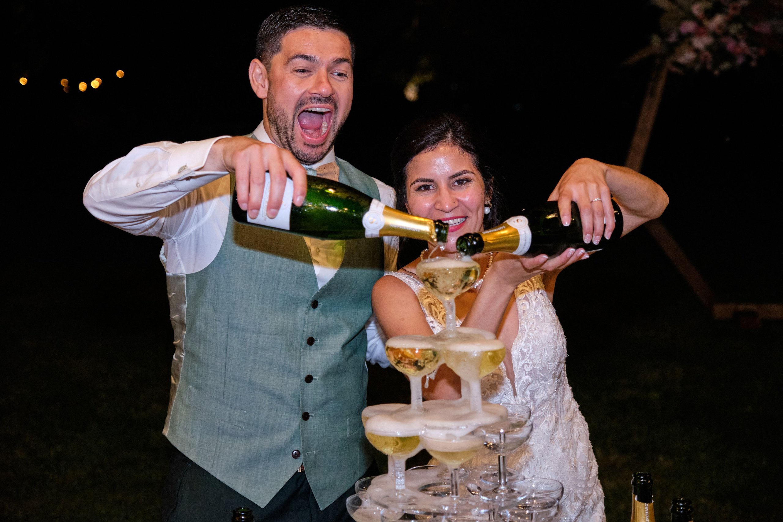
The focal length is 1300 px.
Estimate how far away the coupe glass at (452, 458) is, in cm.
188.6
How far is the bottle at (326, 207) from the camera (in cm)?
191.9
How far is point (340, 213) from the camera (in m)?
1.875
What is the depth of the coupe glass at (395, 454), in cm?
194.2
